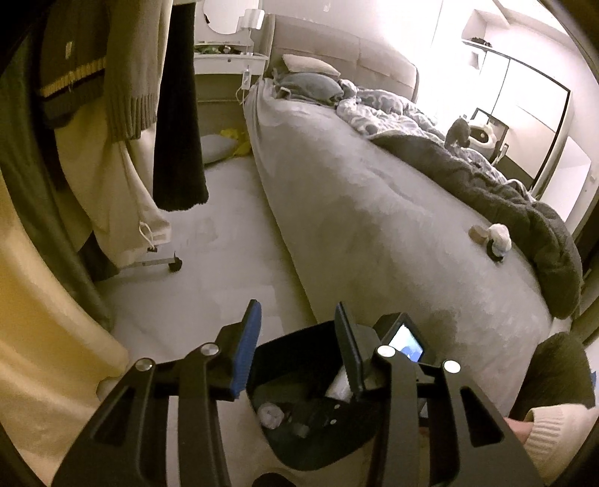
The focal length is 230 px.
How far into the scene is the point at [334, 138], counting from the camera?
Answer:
24.5 in, roughly.
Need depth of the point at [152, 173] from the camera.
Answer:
The depth is 14.4 in.
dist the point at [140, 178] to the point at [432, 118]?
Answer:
My estimate is 81.7 in.
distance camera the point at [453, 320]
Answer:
The depth is 10.0 in.
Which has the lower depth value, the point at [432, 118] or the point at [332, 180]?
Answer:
The point at [332, 180] is in front.
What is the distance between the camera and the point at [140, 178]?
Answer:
The point at [140, 178] sits about 13.1 in away.
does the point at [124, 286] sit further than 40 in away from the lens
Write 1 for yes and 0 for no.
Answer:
0
